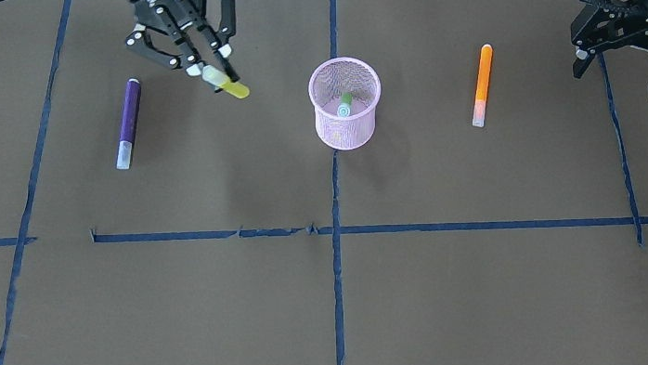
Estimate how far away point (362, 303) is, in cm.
79.5
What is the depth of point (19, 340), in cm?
76.3
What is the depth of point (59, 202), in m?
0.835
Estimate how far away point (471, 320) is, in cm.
79.2
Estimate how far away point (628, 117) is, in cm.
92.4
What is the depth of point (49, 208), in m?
0.828
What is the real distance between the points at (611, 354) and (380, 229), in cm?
32.2
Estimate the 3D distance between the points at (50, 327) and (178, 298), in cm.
15.1
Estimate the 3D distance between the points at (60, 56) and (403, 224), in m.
0.546
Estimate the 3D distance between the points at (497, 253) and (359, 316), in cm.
19.5
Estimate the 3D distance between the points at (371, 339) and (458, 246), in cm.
16.2
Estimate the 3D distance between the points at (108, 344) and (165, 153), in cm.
25.1
